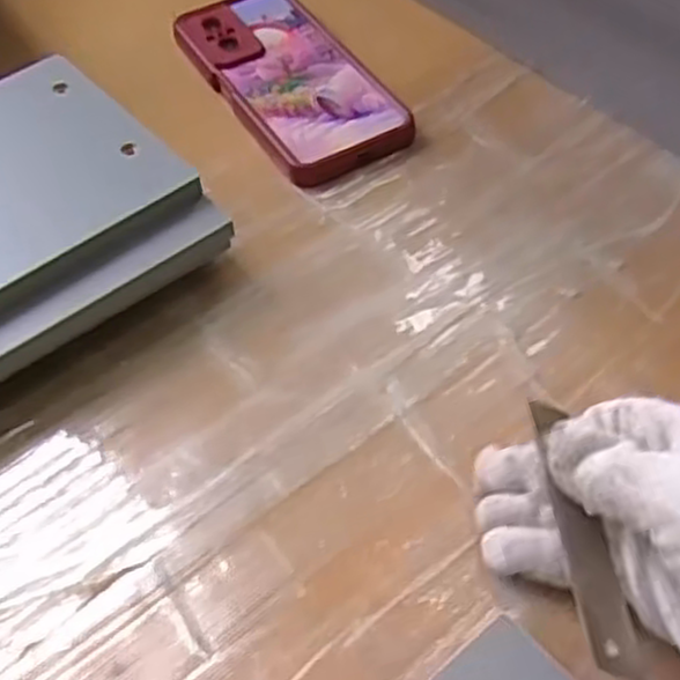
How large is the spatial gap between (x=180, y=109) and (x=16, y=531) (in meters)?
0.282

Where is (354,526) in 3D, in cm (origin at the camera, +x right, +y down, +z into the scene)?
(0.6, 7.7, 36.5)

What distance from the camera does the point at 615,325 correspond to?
43.0 centimetres

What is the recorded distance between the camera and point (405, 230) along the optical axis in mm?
464

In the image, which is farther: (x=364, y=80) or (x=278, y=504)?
(x=364, y=80)

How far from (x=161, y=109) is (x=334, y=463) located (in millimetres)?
271

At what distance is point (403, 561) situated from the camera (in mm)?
355

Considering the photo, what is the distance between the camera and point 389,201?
1.570 feet

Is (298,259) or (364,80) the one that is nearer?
(298,259)

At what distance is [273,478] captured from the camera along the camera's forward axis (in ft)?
1.241

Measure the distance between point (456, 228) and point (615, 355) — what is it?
0.106 metres

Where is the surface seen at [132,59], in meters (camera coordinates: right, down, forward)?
(-0.132, -0.179, 0.579)

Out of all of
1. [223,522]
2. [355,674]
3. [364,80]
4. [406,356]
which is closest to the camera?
[355,674]

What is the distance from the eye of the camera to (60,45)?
58.6cm

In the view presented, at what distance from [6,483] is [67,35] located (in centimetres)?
33.5

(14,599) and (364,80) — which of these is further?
(364,80)

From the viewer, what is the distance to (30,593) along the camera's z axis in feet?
1.147

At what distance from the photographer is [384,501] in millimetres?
371

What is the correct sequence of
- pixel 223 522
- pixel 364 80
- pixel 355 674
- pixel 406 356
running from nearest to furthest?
pixel 355 674, pixel 223 522, pixel 406 356, pixel 364 80

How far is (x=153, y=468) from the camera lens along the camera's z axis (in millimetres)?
382

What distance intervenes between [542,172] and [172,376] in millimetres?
231

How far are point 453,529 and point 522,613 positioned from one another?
0.042 meters

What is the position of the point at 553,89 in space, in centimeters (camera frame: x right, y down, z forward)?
(12.7, -14.9, 54.0)
